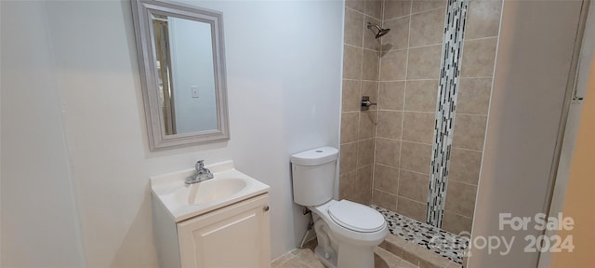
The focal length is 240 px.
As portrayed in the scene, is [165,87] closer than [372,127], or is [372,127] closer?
[165,87]

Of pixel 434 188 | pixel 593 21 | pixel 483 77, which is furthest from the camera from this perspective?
pixel 434 188

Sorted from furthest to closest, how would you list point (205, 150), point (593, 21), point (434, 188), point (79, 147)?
1. point (434, 188)
2. point (205, 150)
3. point (79, 147)
4. point (593, 21)

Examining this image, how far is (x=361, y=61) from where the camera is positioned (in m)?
2.17

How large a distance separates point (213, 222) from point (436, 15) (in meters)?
2.25

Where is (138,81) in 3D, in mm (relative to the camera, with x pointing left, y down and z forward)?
(760, -252, 1155)

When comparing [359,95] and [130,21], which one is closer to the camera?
[130,21]

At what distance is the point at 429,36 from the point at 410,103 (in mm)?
582

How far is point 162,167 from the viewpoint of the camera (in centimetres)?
128

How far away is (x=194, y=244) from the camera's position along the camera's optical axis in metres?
1.06

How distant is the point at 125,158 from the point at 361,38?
195 cm

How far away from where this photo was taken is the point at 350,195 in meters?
2.33

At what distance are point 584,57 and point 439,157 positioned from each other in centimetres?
209

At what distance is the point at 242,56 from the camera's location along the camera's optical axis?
1467mm

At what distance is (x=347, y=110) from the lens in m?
2.13

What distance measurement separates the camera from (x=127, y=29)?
3.62 feet

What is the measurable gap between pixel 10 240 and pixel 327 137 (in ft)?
5.90

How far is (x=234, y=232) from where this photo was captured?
1.17 metres

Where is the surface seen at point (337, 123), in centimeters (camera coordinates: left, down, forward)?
(-35, -9, 210)

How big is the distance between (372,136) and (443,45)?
3.28 feet

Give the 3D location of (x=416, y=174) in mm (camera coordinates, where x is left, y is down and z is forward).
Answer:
(-1132, 383, 2283)

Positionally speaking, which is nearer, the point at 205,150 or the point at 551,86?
the point at 551,86

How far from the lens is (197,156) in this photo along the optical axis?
4.55 feet
